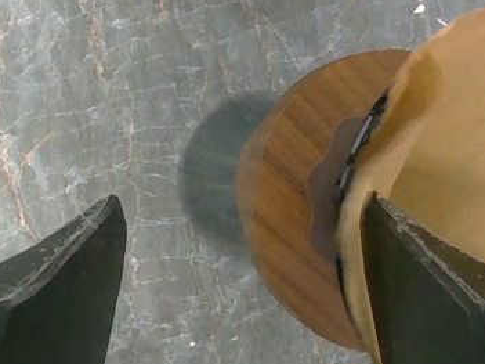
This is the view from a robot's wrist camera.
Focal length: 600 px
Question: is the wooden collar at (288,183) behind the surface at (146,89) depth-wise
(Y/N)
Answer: N

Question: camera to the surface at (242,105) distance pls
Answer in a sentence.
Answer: That's 326 millimeters.

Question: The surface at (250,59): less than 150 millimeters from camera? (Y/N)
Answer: N

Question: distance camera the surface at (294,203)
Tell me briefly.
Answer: About 186 millimeters.

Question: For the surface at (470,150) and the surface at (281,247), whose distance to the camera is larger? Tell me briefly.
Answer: Farther: the surface at (281,247)

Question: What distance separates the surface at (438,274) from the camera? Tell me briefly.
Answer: 95 millimeters or so.

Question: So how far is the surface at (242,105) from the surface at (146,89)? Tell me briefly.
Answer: 53 millimeters

